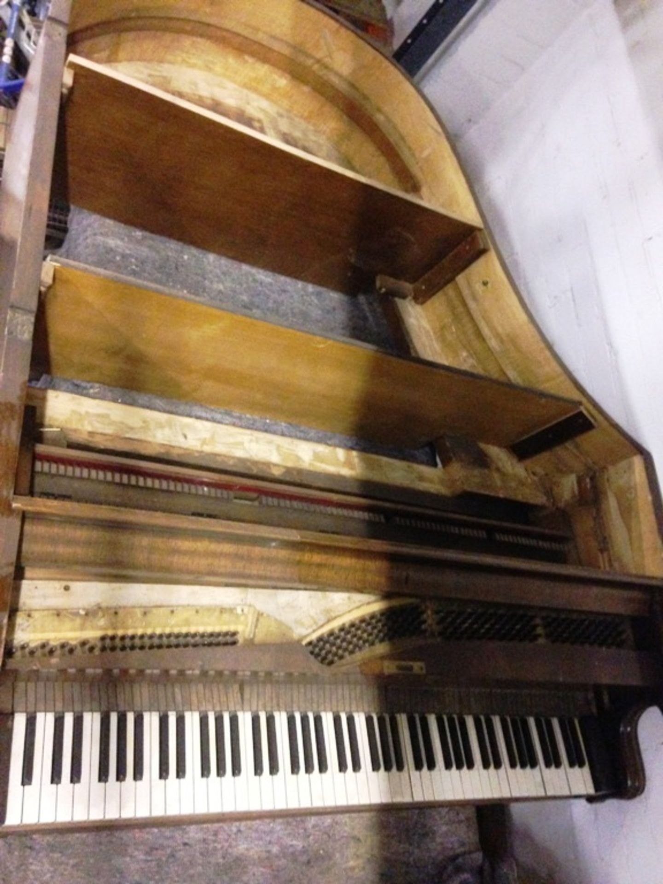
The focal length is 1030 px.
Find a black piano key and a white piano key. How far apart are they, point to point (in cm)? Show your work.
Black piano key: pixel (57, 750), depth ≈ 138.6 cm
White piano key: pixel (16, 772), depth ≈ 135.7 cm
Offset in the image plane ≈ 5.1 cm
Depth offset = 138.6 - 135.7 = 2.9 cm
Total distance = sqrt(offset in the image plane^2 + depth offset^2) = sqrt(5.1^2 + 2.9^2) = 5.9 cm
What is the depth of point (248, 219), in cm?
205.3
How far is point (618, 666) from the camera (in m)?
1.774
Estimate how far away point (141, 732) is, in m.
1.447
